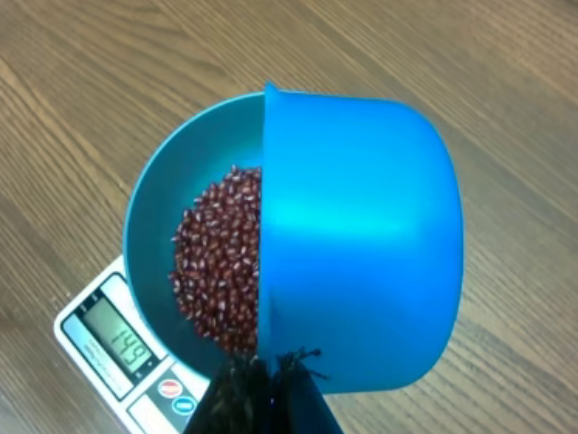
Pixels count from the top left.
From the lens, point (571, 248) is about 37 centimetres away.
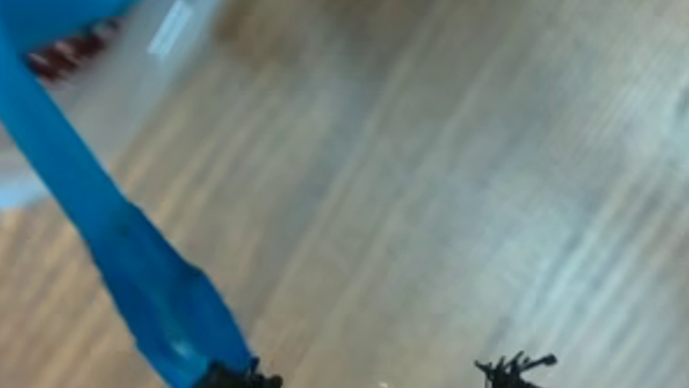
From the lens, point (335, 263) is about 26 centimetres away.
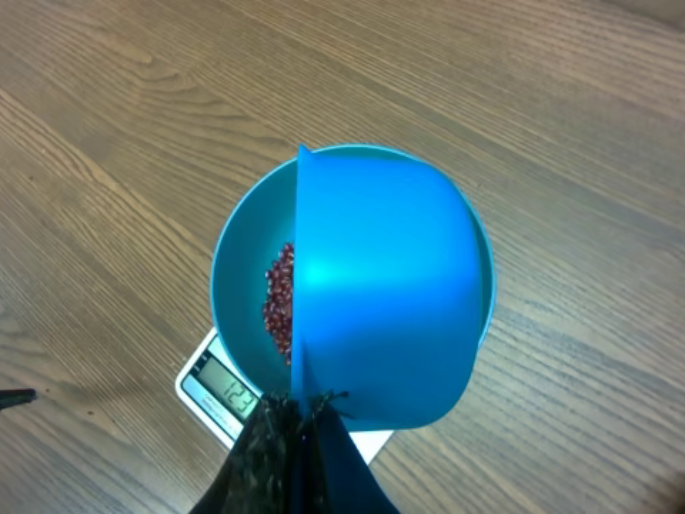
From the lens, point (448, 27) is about 42 centimetres away.
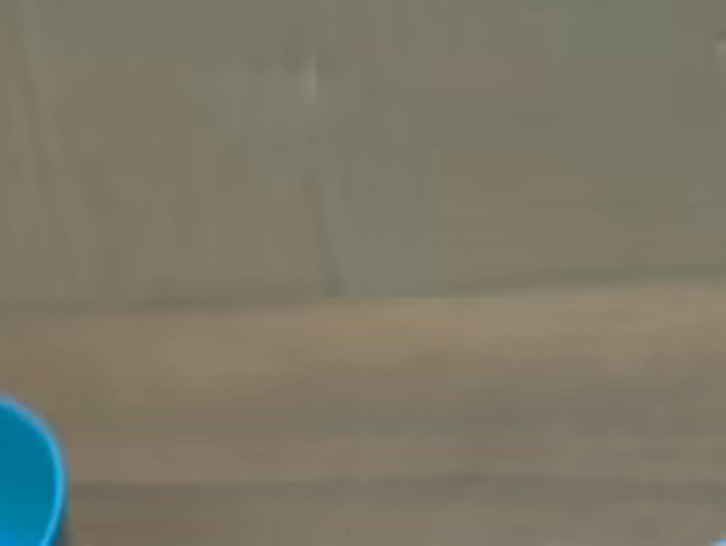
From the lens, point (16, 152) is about 64 centimetres away.
